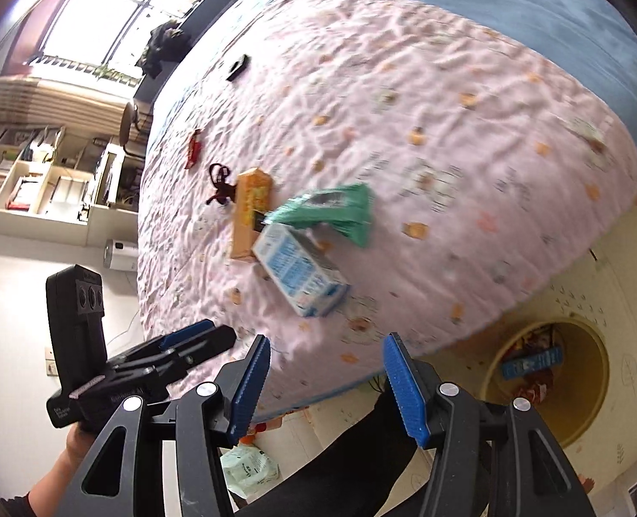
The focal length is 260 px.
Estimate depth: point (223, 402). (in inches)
That's 2.9 inches.

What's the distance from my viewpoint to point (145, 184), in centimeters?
About 85.9 centimeters.

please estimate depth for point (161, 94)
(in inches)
About 49.7 inches.

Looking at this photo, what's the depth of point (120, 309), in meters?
I'd estimate 1.366 meters.

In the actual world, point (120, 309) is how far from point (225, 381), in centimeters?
Best guess: 184.7 centimeters.

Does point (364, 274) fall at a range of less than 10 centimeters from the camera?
No

